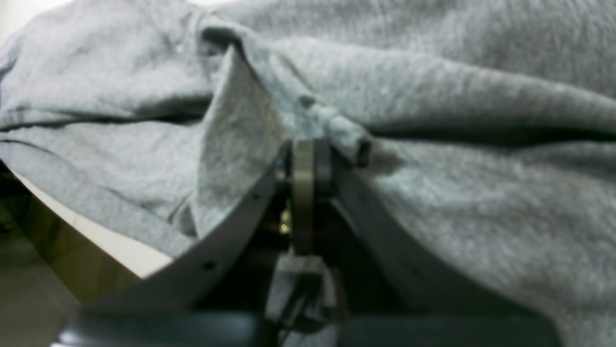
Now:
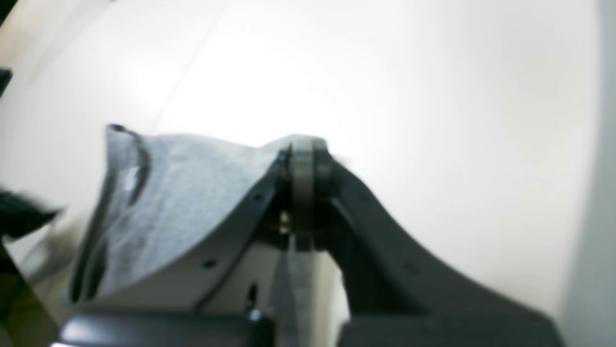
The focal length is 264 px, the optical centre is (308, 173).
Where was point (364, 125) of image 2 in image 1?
out of view
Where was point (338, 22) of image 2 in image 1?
out of view
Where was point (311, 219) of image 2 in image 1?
on the gripper
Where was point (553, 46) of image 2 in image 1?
out of view
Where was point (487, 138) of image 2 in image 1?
out of view
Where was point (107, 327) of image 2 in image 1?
on the gripper
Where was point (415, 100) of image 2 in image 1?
out of view
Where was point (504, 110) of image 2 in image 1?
out of view
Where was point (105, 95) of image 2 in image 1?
out of view
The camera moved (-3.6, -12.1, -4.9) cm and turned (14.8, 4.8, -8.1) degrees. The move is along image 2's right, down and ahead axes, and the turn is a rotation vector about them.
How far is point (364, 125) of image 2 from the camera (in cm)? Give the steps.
In image 1: out of view, so can't triangulate
Estimated depth ≈ 24.2 cm
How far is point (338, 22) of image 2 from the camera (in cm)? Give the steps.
In image 1: out of view, so can't triangulate
Estimated depth ≈ 29.5 cm
